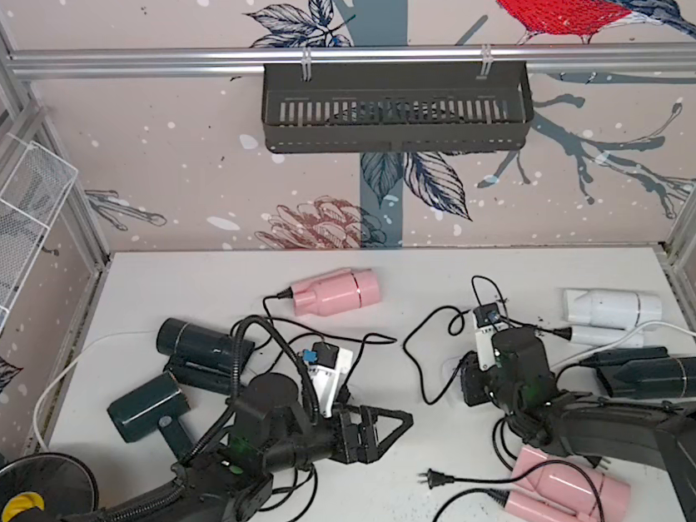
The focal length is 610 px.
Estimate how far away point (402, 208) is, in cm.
120.7
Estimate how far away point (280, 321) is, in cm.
109.7
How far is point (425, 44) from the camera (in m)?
0.965
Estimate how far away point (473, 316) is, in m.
0.884
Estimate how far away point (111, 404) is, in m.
0.944
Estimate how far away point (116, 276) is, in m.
1.214
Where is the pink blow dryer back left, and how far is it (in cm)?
(330, 294), 108.8 cm
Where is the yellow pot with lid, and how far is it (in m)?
(16, 503), 0.755 m
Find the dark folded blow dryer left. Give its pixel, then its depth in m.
(210, 360), 1.012 m
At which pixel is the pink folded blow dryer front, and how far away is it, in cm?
(567, 501), 86.2 cm
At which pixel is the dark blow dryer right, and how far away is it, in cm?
(660, 375), 96.8 cm
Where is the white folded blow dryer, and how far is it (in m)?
(598, 316), 1.064 m
